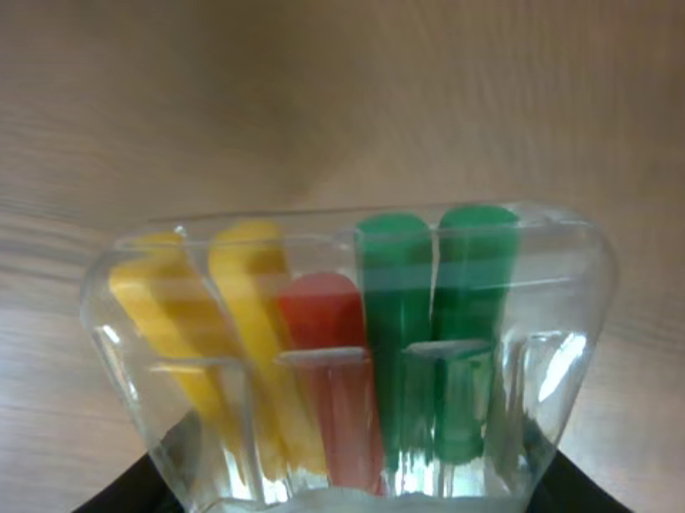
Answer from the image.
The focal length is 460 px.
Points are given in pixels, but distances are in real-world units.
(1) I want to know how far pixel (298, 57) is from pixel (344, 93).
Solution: 2.4 cm
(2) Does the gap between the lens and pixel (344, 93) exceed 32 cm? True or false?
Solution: false
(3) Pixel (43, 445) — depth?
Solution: 24.6 cm
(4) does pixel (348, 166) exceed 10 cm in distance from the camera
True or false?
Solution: true
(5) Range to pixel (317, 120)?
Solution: 19.9 cm
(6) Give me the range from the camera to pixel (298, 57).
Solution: 19.2 cm
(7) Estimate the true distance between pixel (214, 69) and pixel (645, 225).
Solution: 20.4 cm
